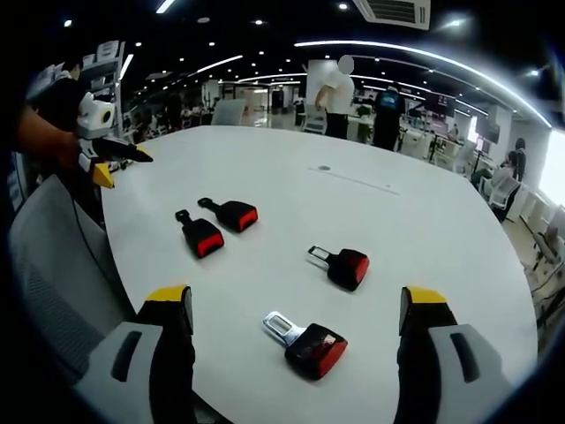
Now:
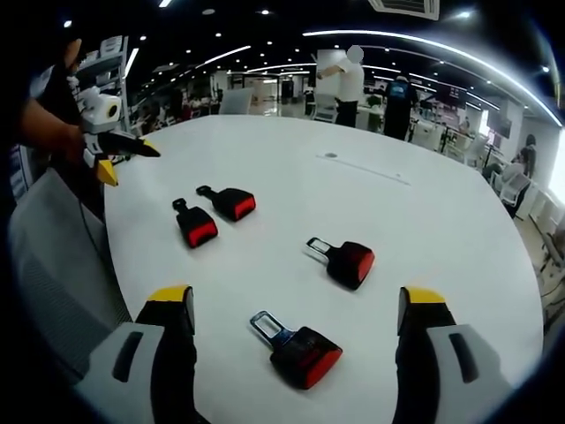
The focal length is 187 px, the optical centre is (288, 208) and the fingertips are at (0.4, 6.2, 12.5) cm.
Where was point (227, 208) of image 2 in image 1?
[231, 220]
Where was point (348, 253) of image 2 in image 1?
[346, 259]
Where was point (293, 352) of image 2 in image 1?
[304, 346]
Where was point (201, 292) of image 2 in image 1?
[212, 299]
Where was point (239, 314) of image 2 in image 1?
[251, 316]
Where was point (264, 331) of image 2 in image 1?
[276, 330]
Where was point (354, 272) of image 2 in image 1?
[352, 276]
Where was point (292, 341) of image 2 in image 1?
[302, 337]
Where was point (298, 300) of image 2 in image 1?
[303, 302]
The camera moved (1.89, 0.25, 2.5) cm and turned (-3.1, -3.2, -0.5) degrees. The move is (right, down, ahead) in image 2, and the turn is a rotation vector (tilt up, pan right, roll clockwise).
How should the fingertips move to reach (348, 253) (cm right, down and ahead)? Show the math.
In image 1: (346, 259)
Lens distortion: small
Corrected for the turn = (346, 259) rotated by (3.1, 3.2, 0.5) degrees = (356, 250)
Shift in x = 356 - 348 = 8 px, too small to triangulate
Depth by eye: about 21.7 cm
Right of the camera: about 7.4 cm
Down from the camera: about 5.6 cm
From the fingertips = (right, down, depth) - fingertips = (7.4, 5.6, 21.7) - (0.4, 6.2, 12.5) = (7.0, -0.6, 9.2) cm
Between the fingers? no
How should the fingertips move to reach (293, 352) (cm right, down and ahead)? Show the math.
In image 1: (304, 346)
Lens distortion: too large to triangulate
Depth by eye: about 12.2 cm
Right of the camera: about 0.4 cm
Down from the camera: about 12.0 cm
From the fingertips = (right, down, depth) - fingertips = (0.4, 12.0, 12.2) - (0.4, 6.2, 12.5) = (0.0, 5.8, -0.3) cm
Between the fingers? no
